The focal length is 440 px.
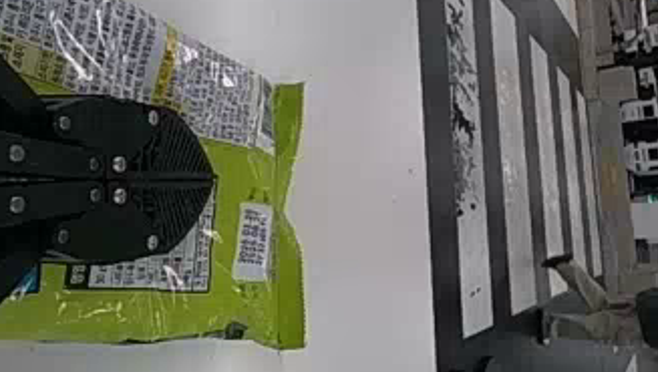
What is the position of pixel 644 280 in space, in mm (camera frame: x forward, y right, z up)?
(5373, 3989, -1196)

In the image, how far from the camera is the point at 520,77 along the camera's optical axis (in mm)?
3373

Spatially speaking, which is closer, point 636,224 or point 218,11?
point 218,11

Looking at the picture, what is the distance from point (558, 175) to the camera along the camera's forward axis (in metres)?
4.030

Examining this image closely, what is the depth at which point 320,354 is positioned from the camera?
1.061 ft

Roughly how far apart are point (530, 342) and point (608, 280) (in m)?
3.286

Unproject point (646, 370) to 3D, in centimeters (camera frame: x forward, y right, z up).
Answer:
(779.6, 580.5, -338.4)

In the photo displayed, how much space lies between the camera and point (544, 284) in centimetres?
336.1

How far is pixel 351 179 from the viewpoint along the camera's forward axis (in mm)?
373

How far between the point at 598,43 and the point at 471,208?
525.5cm

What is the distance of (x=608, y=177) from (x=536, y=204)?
343.8 centimetres

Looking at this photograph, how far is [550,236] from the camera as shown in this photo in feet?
11.777

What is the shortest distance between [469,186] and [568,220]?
91.82 inches

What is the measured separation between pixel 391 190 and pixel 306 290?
14.4 cm

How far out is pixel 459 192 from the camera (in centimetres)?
232.0

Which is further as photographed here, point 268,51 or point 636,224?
point 636,224

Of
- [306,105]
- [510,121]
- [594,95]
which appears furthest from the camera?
[594,95]

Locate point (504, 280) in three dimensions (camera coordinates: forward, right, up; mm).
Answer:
(2688, 1088, -588)

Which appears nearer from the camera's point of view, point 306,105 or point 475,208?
point 306,105

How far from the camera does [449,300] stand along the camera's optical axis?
2112 millimetres

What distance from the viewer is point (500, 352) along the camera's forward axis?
8.349 feet

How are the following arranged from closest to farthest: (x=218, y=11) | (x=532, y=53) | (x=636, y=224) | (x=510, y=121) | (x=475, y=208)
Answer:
(x=218, y=11), (x=475, y=208), (x=510, y=121), (x=532, y=53), (x=636, y=224)
